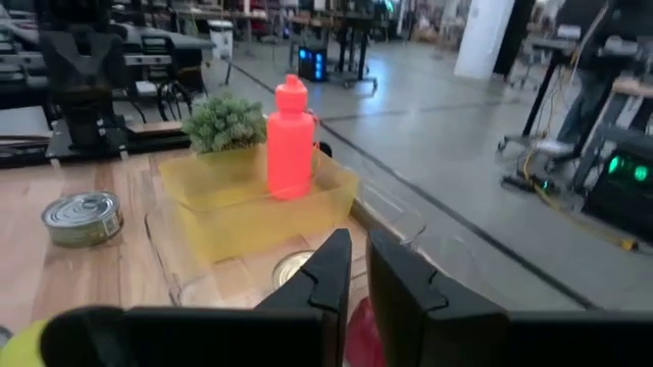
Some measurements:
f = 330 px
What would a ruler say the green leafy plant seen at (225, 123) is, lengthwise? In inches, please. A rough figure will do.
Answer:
approx. 5 inches
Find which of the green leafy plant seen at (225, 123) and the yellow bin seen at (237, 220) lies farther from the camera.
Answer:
the green leafy plant
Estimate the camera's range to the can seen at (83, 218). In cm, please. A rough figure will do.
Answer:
approx. 42 centimeters
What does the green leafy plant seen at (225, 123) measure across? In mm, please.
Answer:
approx. 89 millimeters
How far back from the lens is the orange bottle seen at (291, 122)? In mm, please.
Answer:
approx. 495 millimeters
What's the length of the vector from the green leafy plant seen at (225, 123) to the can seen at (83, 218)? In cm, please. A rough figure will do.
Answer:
approx. 24 centimeters
